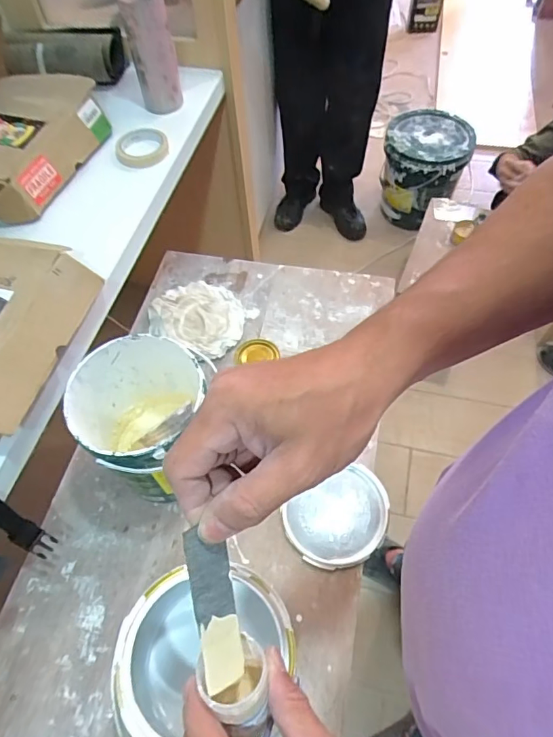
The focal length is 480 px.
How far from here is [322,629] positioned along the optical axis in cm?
63.2

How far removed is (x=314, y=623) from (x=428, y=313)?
51.6 centimetres

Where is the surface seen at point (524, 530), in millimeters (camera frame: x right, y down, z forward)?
(119, 77, 231)

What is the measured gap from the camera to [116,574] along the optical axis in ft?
2.23

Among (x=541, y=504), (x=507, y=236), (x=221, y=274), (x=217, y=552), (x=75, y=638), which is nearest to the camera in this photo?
(x=541, y=504)

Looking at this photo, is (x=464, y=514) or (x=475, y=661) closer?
(x=475, y=661)

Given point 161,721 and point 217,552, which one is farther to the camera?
point 161,721

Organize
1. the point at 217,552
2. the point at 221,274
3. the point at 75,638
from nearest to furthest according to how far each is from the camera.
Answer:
1. the point at 217,552
2. the point at 75,638
3. the point at 221,274

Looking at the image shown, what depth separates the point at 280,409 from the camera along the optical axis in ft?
0.79

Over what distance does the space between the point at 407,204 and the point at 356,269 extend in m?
0.31

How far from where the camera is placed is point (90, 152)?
0.89 m

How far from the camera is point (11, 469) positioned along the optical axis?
60.8cm

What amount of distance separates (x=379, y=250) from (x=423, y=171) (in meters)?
0.34

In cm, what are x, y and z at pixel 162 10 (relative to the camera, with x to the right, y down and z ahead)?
(-20.0, -63.0, 85.1)

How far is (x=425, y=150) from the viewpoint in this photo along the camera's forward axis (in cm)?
171.6

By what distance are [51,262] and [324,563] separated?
22.06 inches

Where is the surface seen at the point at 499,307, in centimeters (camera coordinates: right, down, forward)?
(13.7, -3.8, 29.7)

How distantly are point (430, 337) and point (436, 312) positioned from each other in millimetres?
15

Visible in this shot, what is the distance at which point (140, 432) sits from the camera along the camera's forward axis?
79.5 cm

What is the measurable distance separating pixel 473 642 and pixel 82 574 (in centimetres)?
58.9

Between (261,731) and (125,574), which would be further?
(125,574)

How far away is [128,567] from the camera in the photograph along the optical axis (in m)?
0.68

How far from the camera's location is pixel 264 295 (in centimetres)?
94.1
